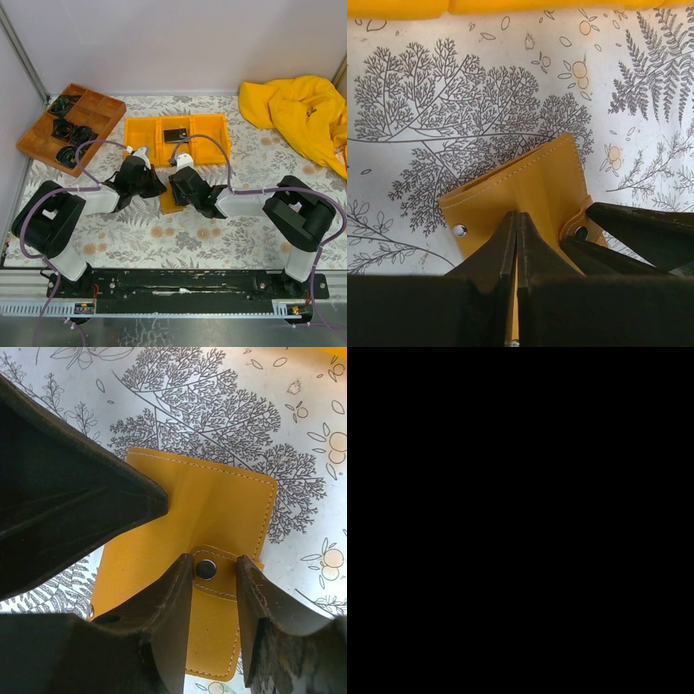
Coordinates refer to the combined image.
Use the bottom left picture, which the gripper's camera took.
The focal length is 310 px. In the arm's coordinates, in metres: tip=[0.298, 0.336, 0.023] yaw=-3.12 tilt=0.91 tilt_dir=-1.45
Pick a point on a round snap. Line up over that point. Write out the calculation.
Round snap: pixel (206, 568)
Where the gripper would land: (214, 562)
Gap right in the image ≈ -0.004 m
Gap up in the image ≈ -0.003 m
Image right, in the arm's axes = (cos(yaw), sin(yaw)) = (cos(-3.12), sin(-3.12)) = (-1.000, -0.022)
Image up, in the arm's axes = (-sin(yaw), cos(yaw)) = (0.022, -1.000)
Move = gap right × image right + gap up × image up = -0.004 × (-1.000, -0.022) + (-0.003) × (0.022, -1.000) = (0.004, 0.003) m
New position = tip + move = (0.298, 0.336) + (0.004, 0.003) = (0.302, 0.339) m
Distance to move = √(0.004² + 0.003²) = 0.005 m
Lined up before moving (within 0.02 m)? 0.005 < 0.02, so yes
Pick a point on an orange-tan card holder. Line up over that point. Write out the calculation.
Orange-tan card holder: pixel (217, 501)
Where the gripper would land: (214, 562)
Gap right in the image ≈ 0.002 m
Gap up in the image ≈ 0.029 m
Image right, in the arm's axes = (cos(yaw), sin(yaw)) = (cos(-3.12), sin(-3.12)) = (-1.000, -0.022)
Image up, in the arm's axes = (-sin(yaw), cos(yaw)) = (0.022, -1.000)
Move = gap right × image right + gap up × image up = 0.002 × (-1.000, -0.022) + 0.029 × (0.022, -1.000) = (-0.001, -0.029) m
New position = tip + move = (0.298, 0.336) + (-0.001, -0.029) = (0.297, 0.307) m
Distance to move = √((-0.001)² + (-0.029)²) = 0.029 m
Lined up before moving (within 0.02 m)? 0.029 ≥ 0.02, so no
